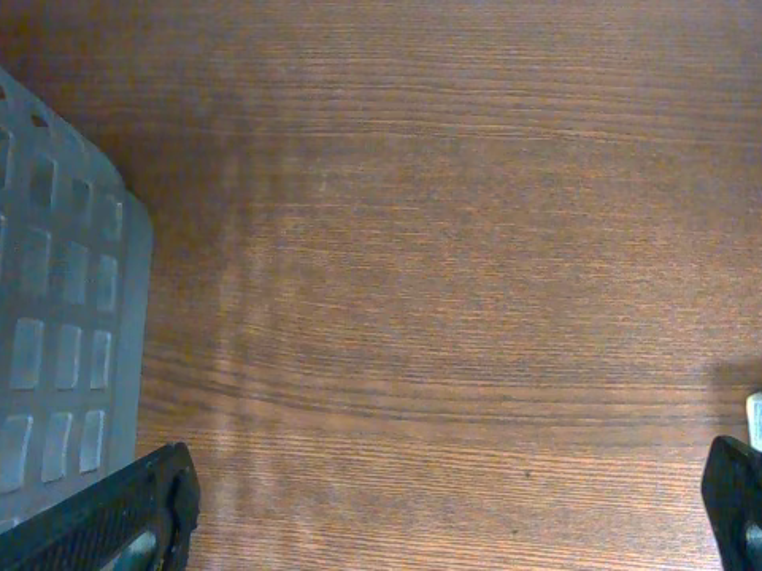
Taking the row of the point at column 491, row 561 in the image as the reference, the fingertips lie above it.
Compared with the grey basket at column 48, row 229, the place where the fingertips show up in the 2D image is lower.
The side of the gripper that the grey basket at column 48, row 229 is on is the left.
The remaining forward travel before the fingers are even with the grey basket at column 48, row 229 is 13.4 centimetres.
